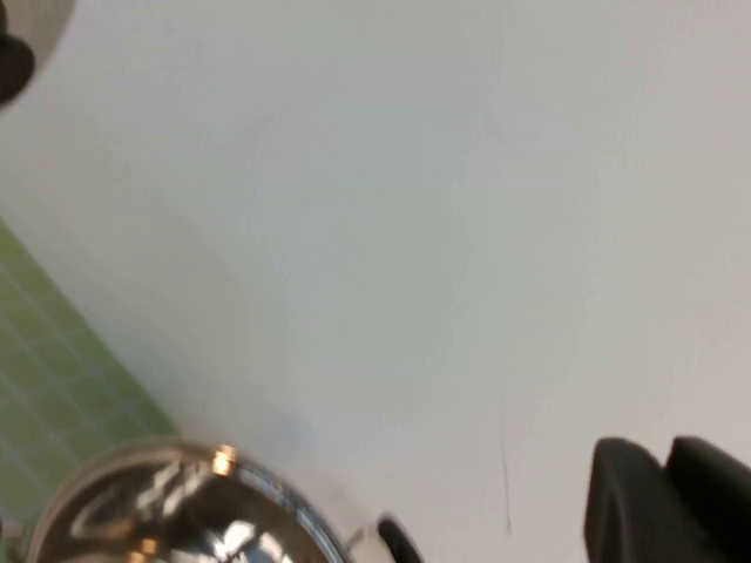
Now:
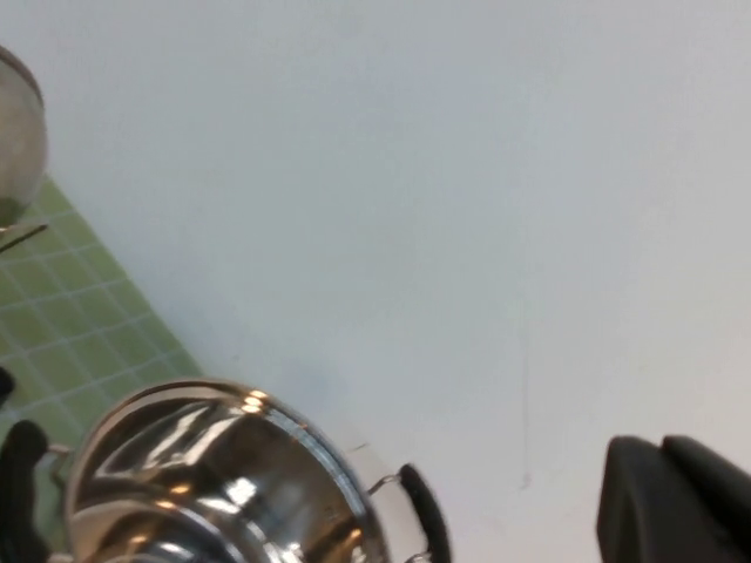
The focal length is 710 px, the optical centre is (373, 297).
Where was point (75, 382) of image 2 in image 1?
[35, 441]
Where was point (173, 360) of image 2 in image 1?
[138, 410]
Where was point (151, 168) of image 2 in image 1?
[110, 210]
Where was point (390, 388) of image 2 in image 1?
[365, 433]
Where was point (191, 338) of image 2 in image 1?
[157, 384]
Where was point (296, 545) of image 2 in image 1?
out of view
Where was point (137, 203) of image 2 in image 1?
[96, 246]
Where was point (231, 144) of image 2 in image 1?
[193, 186]
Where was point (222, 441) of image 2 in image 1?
[193, 502]
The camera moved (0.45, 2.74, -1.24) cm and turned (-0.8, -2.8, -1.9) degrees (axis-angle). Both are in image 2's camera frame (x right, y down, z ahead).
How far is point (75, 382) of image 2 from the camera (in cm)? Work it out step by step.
Match in image 1: (35, 441)
Lens distortion: small
Corrected for the turn = (35, 441) rotated by (0.8, 2.8, 1.9) degrees = (73, 417)
Disparity in y = 417 − 382 = 35 px
Pixels from centre = 417 − 297 = 120 px
Depth = (focal length × move down − pixels from centre × move ahead) ÷ disparity = (710 × 2.74 − 120 × (-1.24)) ÷ 35 = (1945.4 − (-148.8)) ÷ 35 = 2094.2 ÷ 35 = 59.8 cm
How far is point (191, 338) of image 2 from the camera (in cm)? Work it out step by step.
Match in image 1: (157, 384)
Lens distortion: small
Corrected for the turn = (157, 384) rotated by (0.8, 2.8, 1.9) degrees = (192, 366)
Disparity in y = 366 − 338 = 28 px
Pixels from centre = 366 − 297 = 69 px
Depth = (focal length × move down − pixels from centre × move ahead) ÷ disparity = (710 × 2.74 − 69 × (-1.24)) ÷ 28 = (1945.4 − (-85.56)) ÷ 28 = 2030.96 ÷ 28 = 72.5 cm
